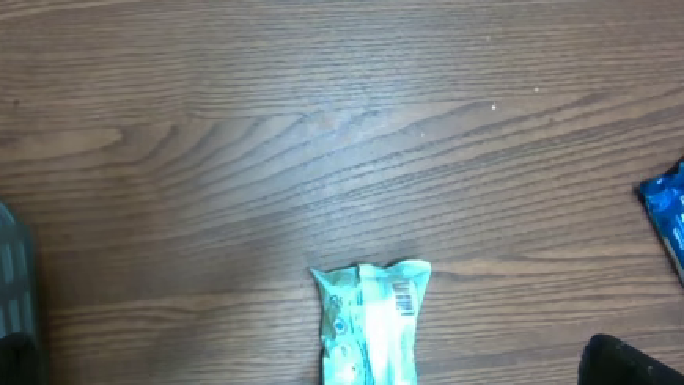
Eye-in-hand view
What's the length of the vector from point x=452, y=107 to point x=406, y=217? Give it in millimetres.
about 91 mm
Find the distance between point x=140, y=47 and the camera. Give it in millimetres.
about 354 mm
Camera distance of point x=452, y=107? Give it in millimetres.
about 395 mm
